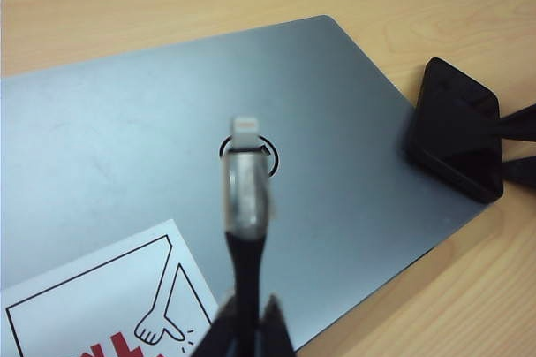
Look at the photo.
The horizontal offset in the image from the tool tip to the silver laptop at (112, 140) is 10.1 centimetres left.
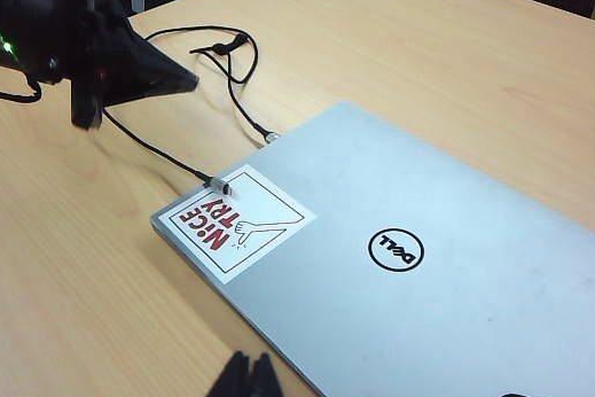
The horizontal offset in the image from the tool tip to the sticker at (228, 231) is 5.3 centimetres left.
